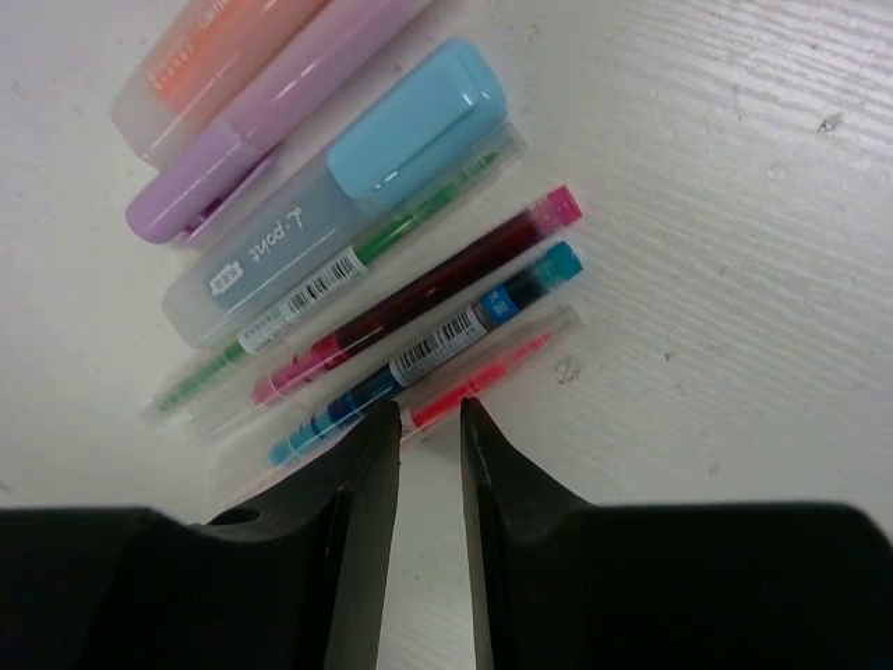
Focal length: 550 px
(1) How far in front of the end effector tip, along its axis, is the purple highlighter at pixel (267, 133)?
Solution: 4.8 centimeters from the fingertips.
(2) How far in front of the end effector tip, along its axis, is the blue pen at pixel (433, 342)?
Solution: 1.5 centimeters from the fingertips.
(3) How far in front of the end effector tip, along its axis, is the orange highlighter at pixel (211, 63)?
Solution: 6.4 centimeters from the fingertips.
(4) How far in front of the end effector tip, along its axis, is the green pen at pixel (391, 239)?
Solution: 3.4 centimeters from the fingertips.
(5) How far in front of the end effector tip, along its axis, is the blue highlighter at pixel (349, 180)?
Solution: 3.6 centimeters from the fingertips.
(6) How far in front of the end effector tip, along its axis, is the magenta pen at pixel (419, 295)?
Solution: 2.3 centimeters from the fingertips.
